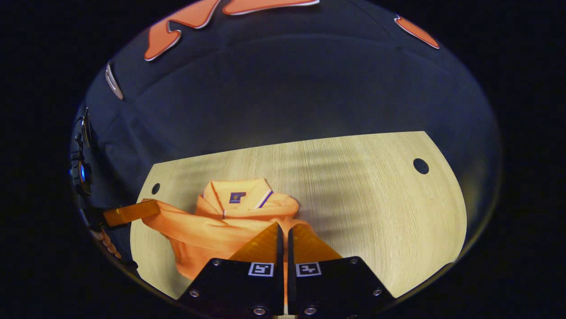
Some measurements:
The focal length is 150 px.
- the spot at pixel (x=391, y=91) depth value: 22.6 cm
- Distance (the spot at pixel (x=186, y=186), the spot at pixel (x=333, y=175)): 41.9 cm
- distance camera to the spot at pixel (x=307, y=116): 32.6 cm
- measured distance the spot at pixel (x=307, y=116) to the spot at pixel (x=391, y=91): 22.0 cm
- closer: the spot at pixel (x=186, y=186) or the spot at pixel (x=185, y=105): the spot at pixel (x=185, y=105)
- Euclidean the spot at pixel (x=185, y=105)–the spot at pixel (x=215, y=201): 27.1 cm
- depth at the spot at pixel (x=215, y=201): 30.1 cm
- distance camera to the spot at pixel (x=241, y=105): 29.1 cm
